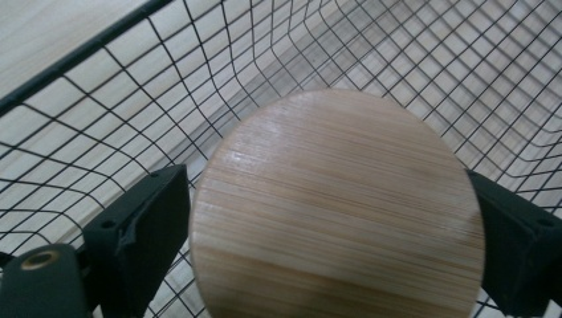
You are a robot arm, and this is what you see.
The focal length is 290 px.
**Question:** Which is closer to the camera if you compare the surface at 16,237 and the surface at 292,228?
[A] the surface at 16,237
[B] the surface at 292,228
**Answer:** B

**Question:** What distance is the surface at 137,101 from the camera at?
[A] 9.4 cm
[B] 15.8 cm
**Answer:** B

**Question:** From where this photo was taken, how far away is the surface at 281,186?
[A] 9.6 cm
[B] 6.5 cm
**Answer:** B

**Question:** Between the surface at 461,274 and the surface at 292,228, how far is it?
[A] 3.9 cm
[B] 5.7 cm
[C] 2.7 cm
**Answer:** A

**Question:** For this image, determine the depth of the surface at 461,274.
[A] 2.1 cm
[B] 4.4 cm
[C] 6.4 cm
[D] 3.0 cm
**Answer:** C

